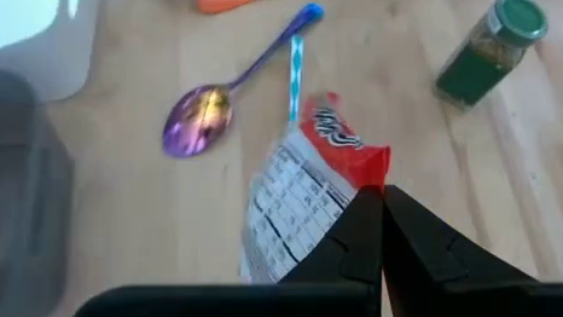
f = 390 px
The estimate for the length of the container at (509, 29) is eleven centimetres.
A grasp on the container at (509, 29) requires a jaw opening of about four centimetres.
